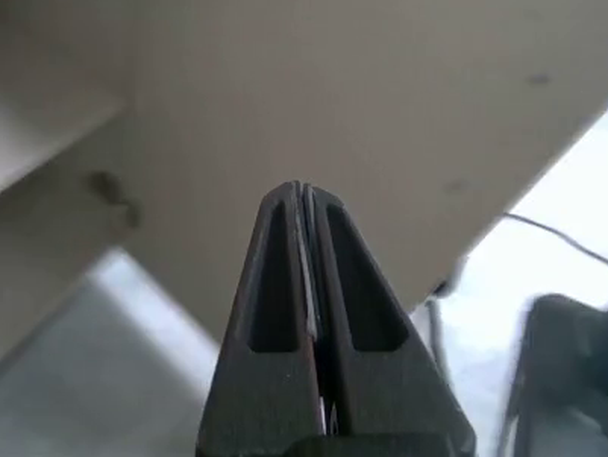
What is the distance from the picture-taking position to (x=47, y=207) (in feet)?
2.400

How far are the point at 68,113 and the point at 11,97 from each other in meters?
0.062

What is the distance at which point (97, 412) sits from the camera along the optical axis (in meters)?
0.717

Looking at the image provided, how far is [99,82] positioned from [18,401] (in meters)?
0.474

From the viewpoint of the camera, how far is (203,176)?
0.606m

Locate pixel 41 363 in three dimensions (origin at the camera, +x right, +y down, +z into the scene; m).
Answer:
(-0.405, 0.208, 0.727)

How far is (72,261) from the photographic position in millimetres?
704

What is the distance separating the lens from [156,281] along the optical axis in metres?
0.818

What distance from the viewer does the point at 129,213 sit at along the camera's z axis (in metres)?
0.736

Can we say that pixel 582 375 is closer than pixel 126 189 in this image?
Yes

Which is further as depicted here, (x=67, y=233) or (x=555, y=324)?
(x=67, y=233)

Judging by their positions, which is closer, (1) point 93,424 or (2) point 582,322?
(2) point 582,322

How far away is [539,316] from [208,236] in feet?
1.345

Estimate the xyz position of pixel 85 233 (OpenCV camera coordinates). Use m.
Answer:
(-0.337, 0.007, 0.734)

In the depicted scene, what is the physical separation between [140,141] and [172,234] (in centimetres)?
15.3

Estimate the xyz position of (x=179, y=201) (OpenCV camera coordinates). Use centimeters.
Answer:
(-17.0, -3.7, 65.9)

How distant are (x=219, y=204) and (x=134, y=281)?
0.343m

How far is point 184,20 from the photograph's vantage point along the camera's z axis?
18.99 inches

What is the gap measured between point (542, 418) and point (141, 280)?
68.0 centimetres

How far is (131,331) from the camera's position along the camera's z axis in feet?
2.674

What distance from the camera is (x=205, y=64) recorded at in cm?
50.1
